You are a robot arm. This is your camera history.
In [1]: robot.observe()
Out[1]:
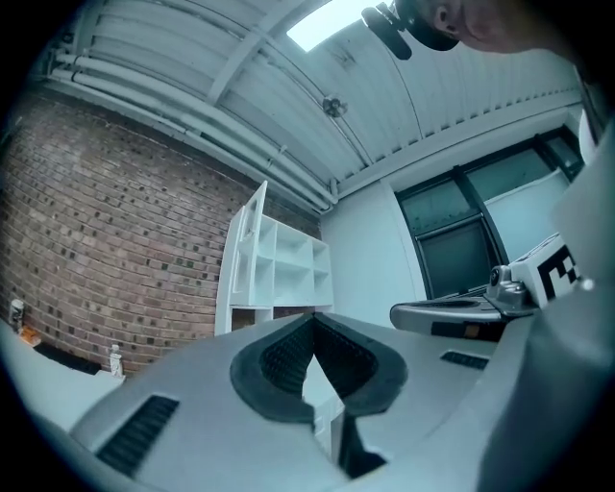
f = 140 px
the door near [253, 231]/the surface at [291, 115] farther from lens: The surface at [291, 115]
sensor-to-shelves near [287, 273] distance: 1.317 m
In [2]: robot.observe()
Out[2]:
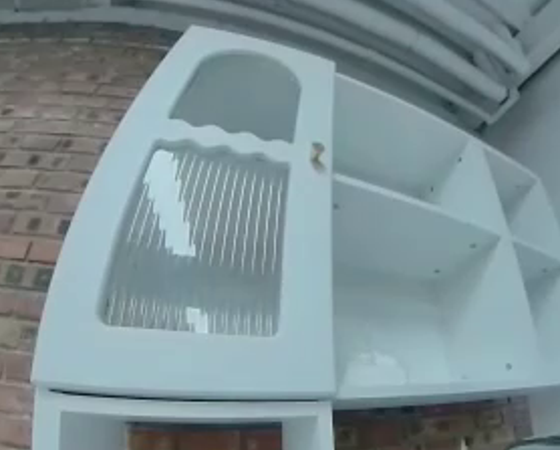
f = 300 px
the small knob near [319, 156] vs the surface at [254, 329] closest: The surface at [254, 329]
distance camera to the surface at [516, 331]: 0.407 m
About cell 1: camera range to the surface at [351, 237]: 1.701 m
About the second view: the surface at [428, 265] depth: 0.622 m
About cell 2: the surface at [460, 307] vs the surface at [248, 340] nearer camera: The surface at [248, 340]
